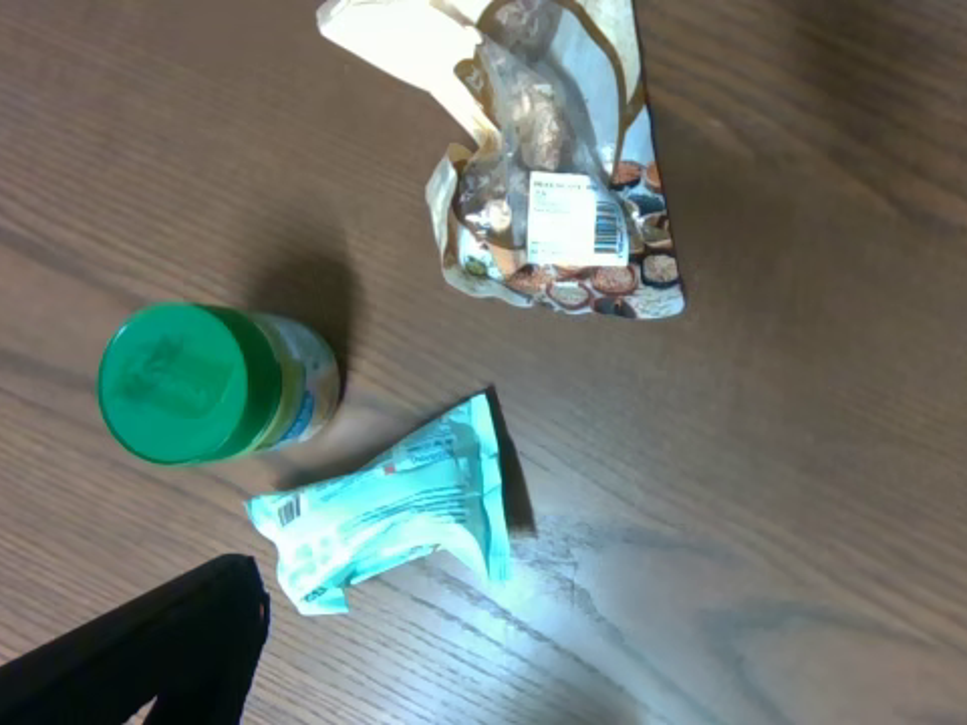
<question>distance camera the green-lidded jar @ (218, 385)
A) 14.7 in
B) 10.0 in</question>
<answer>B) 10.0 in</answer>
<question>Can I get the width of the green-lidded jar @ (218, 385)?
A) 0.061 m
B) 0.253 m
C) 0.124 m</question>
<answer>A) 0.061 m</answer>
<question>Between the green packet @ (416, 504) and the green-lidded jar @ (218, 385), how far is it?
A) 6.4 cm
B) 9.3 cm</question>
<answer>B) 9.3 cm</answer>
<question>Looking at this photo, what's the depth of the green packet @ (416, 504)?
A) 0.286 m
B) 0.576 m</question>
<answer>A) 0.286 m</answer>
